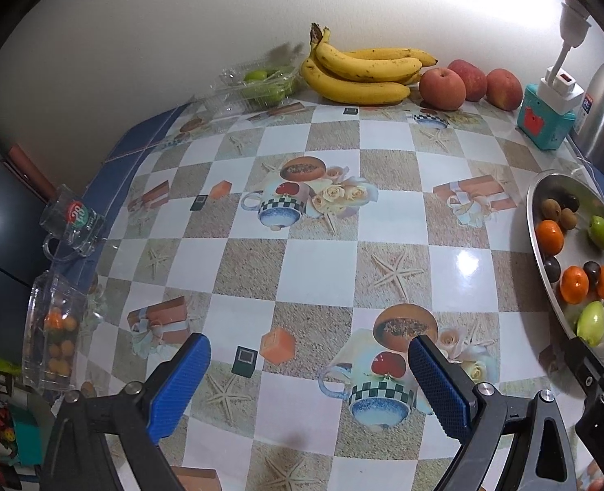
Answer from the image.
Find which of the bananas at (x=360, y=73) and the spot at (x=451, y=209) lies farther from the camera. the bananas at (x=360, y=73)
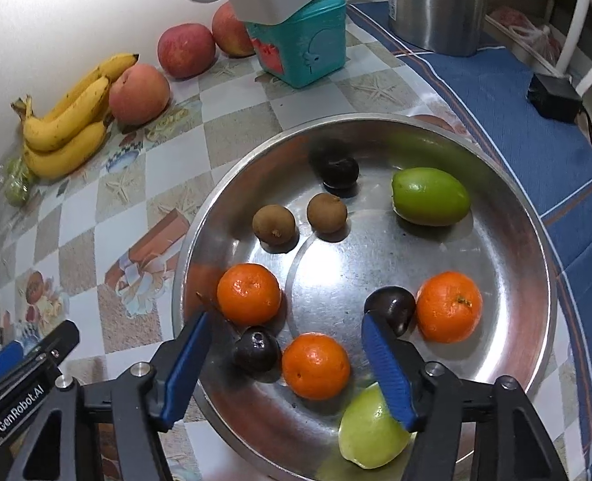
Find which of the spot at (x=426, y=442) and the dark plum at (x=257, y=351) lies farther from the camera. the dark plum at (x=257, y=351)
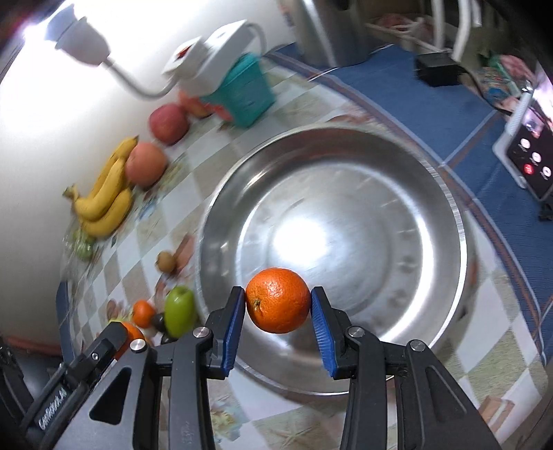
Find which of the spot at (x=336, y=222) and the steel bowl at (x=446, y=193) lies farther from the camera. the spot at (x=336, y=222)
